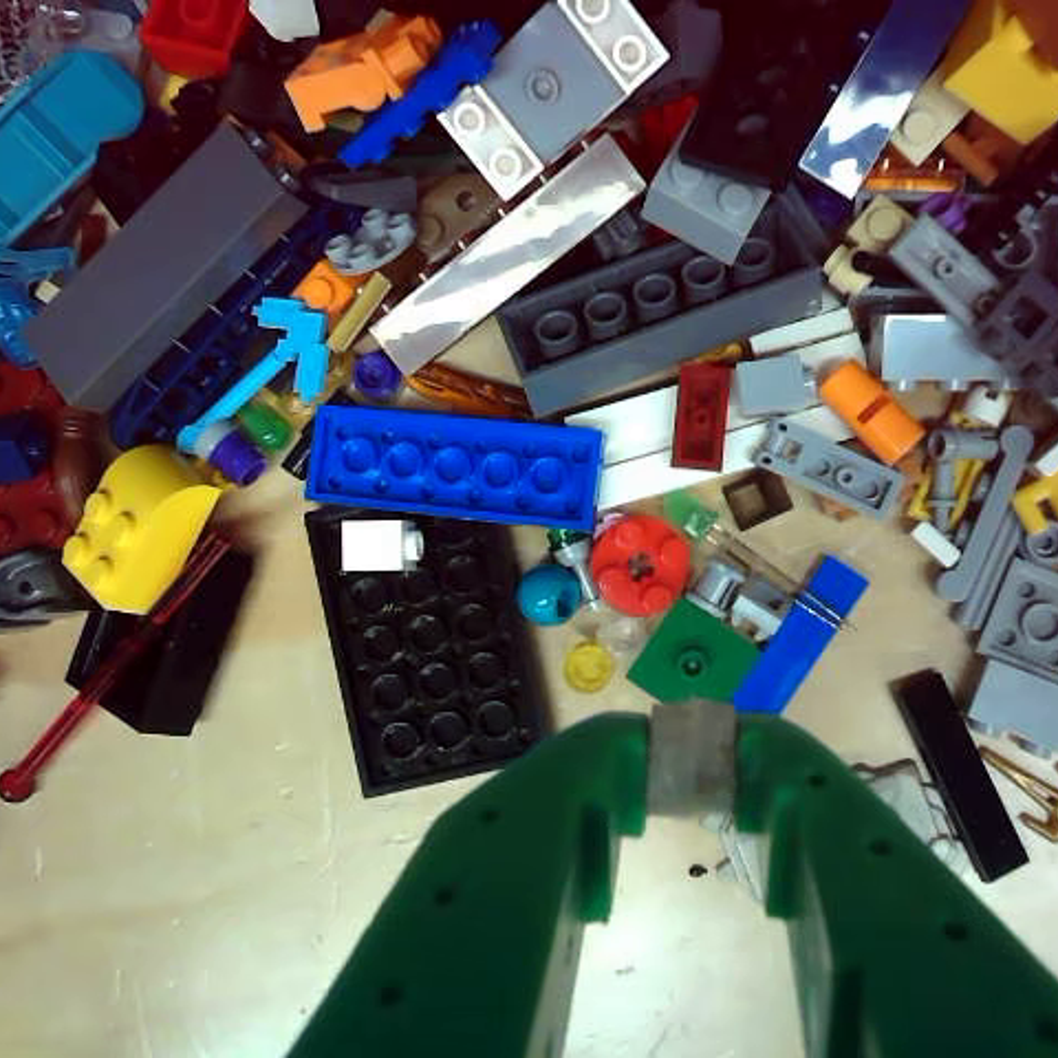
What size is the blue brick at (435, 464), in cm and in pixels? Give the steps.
Actual size ≈ 6.8 cm
Opposite edges: (313, 452), (596, 480)
Size in the image = √((596 − 313)² + (480 − 452)²) = 284 px
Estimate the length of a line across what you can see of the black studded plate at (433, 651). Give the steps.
Actual size ≈ 4.6 cm
Opposite edges: (333, 655), (518, 615)
Size in the image = √((518 − 333)² + (655 − 615)²) = 189 px
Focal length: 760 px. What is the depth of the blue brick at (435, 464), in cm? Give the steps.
Depth = focal length × actual size / size in the image = 760 × 6.8 / 284 = 18.2 cm
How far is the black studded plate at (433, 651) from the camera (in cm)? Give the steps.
Depth = focal length × actual size / size in the image = 760 × 4.6 / 189 = 18.5 cm
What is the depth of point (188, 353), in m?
0.179
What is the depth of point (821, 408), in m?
0.166
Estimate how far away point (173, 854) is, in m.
0.190
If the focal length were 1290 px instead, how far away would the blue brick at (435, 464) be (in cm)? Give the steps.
Depth = focal length × actual size / size in the image = 1290 × 6.8 / 284 = 30.9 cm
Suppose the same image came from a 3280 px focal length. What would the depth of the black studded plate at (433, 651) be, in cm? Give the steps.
Depth = focal length × actual size / size in the image = 3280 × 4.6 / 189 = 79.8 cm
